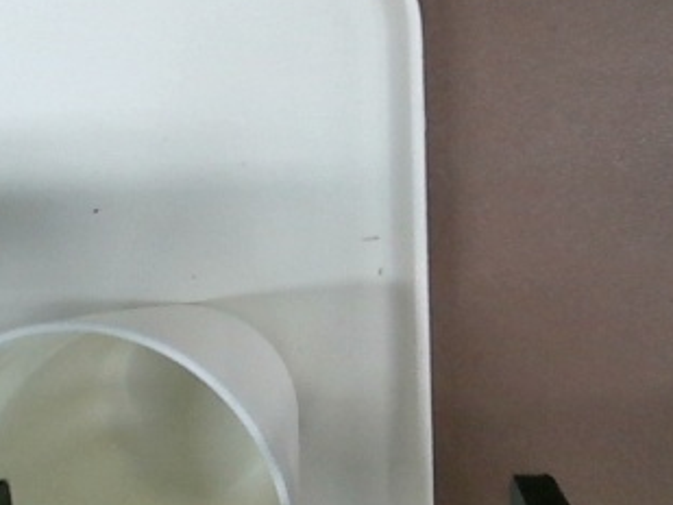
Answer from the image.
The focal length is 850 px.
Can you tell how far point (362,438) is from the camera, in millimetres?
225 millimetres
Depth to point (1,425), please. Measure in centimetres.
18.8 centimetres
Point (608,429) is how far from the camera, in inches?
8.8 inches
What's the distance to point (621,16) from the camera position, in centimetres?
21.4 centimetres
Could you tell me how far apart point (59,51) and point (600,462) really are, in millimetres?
180 millimetres
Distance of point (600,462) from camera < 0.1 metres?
no
